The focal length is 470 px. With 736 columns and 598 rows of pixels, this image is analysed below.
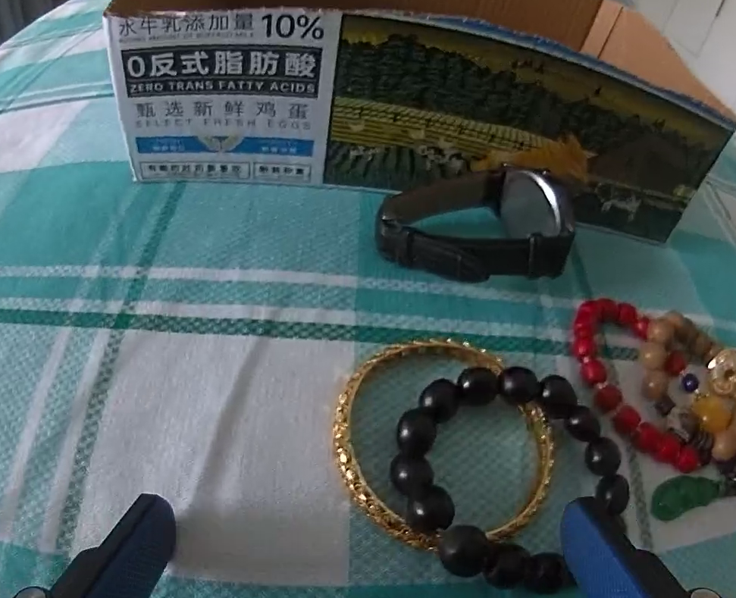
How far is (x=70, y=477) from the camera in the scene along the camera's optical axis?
0.348 feet

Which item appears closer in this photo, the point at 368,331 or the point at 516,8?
the point at 368,331

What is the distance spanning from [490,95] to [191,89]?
11.3cm

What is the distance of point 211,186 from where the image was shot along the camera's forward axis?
0.635ft

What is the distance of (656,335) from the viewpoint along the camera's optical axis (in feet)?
0.519

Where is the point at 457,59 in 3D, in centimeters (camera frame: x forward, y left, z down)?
(15.3, -3.2, -8.8)

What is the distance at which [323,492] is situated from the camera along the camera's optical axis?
0.117 m

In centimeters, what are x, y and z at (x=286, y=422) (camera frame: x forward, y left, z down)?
(12.9, 2.3, 3.5)

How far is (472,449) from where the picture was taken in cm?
13.1

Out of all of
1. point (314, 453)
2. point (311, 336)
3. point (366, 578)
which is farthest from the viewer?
point (311, 336)

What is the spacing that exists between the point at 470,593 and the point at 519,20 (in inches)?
14.47

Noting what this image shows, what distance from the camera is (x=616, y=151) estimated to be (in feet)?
0.589

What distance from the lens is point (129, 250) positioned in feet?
0.536

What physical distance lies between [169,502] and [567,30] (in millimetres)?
394

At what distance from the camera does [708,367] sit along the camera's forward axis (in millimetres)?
162

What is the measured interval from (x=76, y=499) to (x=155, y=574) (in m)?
0.036

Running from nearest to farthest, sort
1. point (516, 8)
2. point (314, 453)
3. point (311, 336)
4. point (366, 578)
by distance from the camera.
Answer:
point (366, 578), point (314, 453), point (311, 336), point (516, 8)

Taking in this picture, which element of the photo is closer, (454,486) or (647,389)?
(454,486)

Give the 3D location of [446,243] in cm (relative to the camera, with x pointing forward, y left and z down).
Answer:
(15.7, -2.6, -1.9)

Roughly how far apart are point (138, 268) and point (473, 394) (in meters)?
0.125

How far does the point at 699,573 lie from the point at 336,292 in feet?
0.539

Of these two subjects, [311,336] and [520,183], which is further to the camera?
[520,183]

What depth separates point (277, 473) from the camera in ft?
0.388
